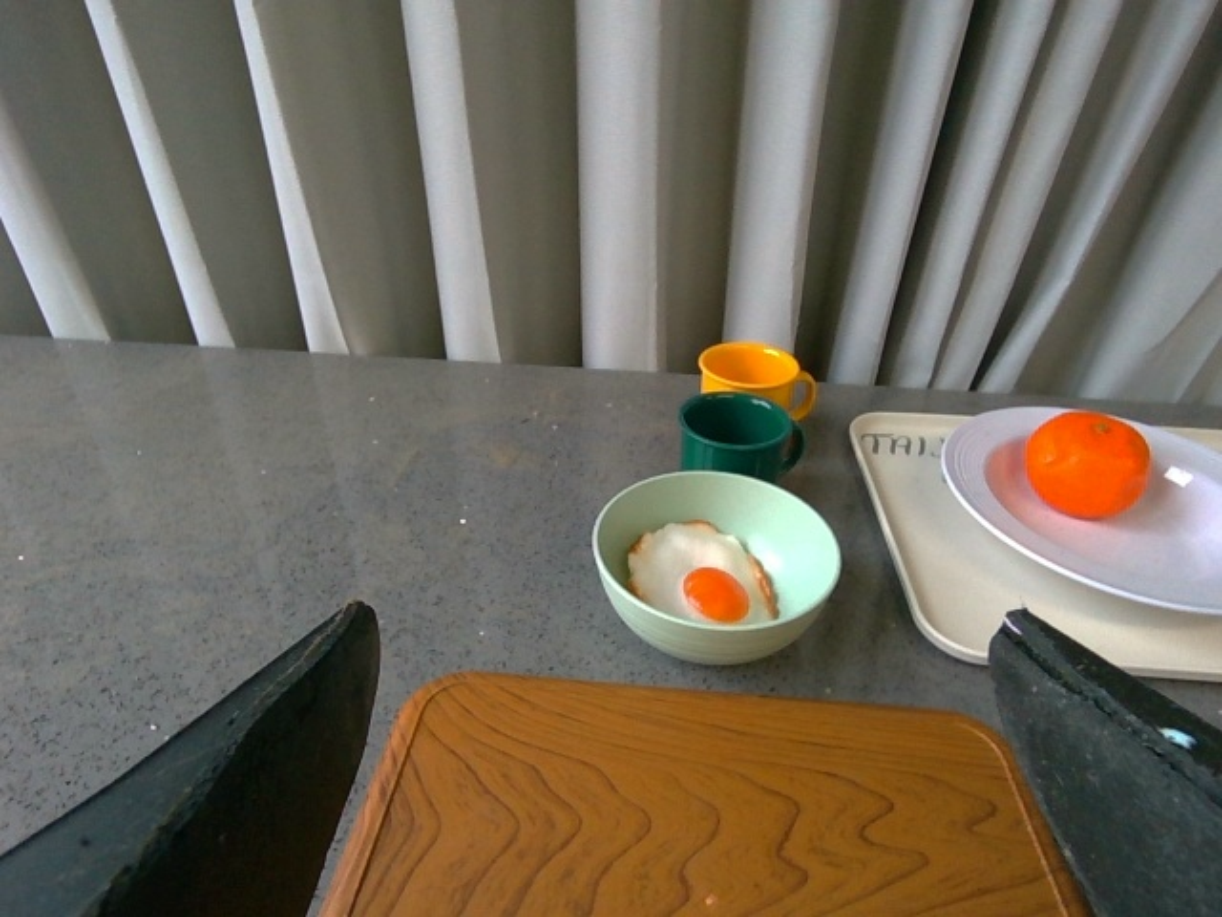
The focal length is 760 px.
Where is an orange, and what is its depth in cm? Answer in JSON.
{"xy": [1089, 459], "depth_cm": 49.0}
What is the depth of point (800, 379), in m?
0.604
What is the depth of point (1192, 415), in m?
0.660
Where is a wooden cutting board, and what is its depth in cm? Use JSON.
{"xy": [548, 797], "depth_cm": 32.9}
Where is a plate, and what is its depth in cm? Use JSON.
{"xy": [1156, 554], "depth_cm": 48.9}
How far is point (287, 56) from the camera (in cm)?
56.6
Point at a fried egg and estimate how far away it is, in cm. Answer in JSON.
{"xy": [694, 572], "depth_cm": 43.4}
